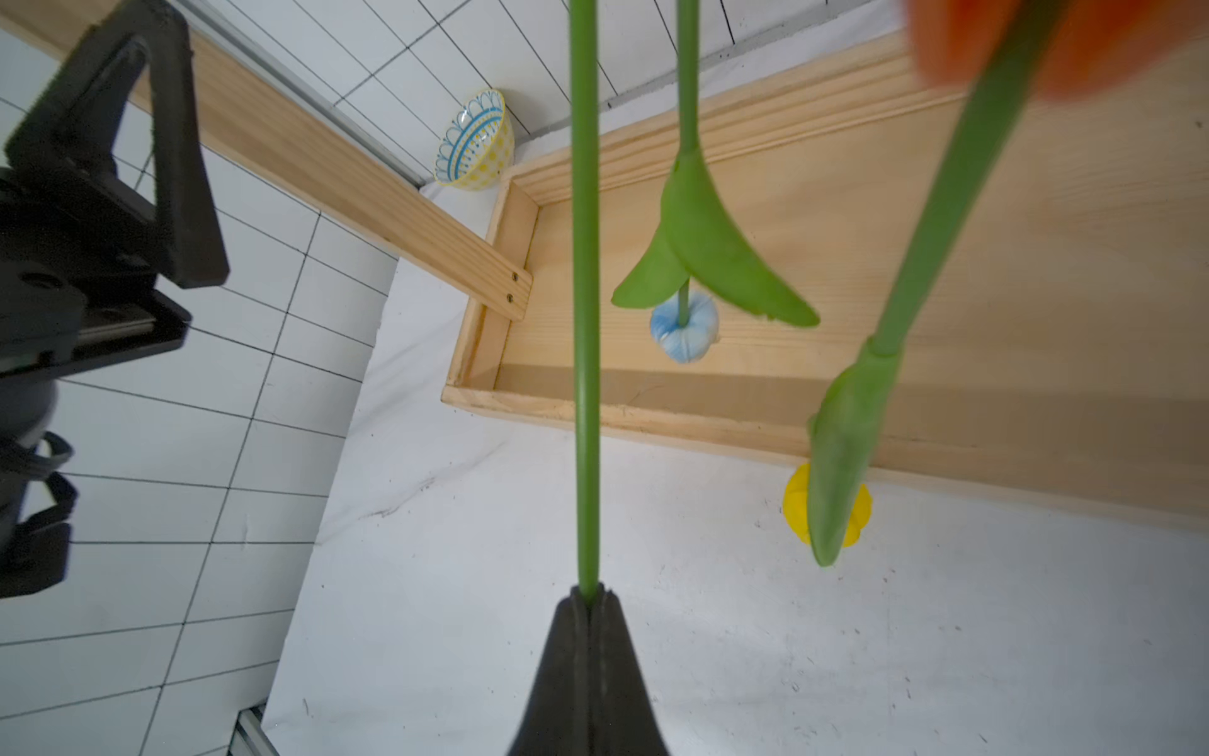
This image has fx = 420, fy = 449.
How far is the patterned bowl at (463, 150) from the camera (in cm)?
49.3
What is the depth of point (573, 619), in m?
0.083
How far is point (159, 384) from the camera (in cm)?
47.2
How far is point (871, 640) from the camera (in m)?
0.218
